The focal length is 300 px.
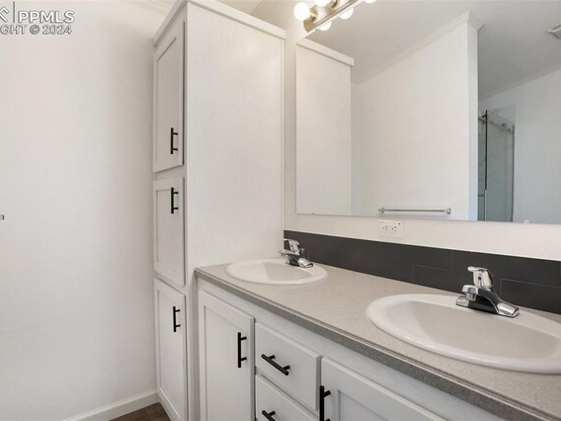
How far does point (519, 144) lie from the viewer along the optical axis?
97 centimetres

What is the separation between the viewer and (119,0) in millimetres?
1727

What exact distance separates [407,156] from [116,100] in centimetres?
164

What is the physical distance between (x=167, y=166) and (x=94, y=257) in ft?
2.28

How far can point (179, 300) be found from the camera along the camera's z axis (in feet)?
4.87

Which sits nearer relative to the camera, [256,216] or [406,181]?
[406,181]

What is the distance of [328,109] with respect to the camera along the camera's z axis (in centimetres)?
161

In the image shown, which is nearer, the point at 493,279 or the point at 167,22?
the point at 493,279

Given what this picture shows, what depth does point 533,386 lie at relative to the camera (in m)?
0.52

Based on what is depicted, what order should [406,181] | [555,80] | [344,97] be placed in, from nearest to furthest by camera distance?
[555,80] < [406,181] < [344,97]

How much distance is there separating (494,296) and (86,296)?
1896mm

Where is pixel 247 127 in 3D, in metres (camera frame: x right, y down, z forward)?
(-0.19, -0.46, 1.63)

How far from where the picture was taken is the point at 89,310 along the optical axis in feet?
5.41

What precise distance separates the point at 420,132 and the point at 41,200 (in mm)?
1866

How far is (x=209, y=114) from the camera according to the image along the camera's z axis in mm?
1486

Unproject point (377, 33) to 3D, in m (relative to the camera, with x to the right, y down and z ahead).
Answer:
(0.44, -0.80, 1.36)

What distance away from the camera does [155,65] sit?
1.77 m

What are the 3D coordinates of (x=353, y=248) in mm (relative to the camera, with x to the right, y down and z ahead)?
(341, 180, 1421)

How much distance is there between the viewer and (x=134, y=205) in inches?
70.5

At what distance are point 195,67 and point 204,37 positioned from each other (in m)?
0.17

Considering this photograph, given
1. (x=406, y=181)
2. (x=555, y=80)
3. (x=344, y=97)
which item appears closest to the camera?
(x=555, y=80)

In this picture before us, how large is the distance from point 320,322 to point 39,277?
156 cm
